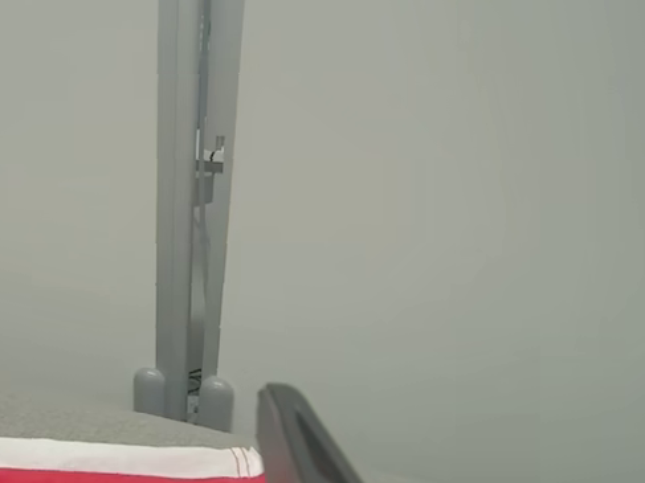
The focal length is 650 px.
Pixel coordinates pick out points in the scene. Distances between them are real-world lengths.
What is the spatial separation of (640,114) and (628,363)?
0.665 feet

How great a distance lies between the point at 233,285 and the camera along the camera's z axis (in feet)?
2.24

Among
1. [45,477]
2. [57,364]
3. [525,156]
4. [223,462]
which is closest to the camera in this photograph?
[45,477]

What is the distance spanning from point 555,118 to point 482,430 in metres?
0.28

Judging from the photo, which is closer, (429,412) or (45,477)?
(45,477)

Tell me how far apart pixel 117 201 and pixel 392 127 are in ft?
0.89

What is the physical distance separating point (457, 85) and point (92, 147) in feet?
1.10

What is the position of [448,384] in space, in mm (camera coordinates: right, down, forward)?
(115, 138, 667)

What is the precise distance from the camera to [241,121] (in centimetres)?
63.8

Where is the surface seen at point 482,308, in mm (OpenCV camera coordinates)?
(136, 63, 644)

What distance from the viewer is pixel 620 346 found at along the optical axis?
2.070 ft

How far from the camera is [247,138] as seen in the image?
64.1cm

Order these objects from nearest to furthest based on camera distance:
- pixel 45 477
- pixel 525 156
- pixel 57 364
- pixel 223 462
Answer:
pixel 45 477
pixel 223 462
pixel 525 156
pixel 57 364

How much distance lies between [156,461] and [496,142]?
402 mm

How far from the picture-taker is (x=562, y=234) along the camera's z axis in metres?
0.62

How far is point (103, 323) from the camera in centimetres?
70.6

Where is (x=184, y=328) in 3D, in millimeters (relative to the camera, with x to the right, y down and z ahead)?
(-145, 92, 698)

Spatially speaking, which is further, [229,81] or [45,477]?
[229,81]

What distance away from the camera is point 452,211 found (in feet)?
2.06

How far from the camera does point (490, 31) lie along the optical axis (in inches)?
23.11

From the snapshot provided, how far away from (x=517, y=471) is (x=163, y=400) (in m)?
0.36

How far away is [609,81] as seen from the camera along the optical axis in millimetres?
584
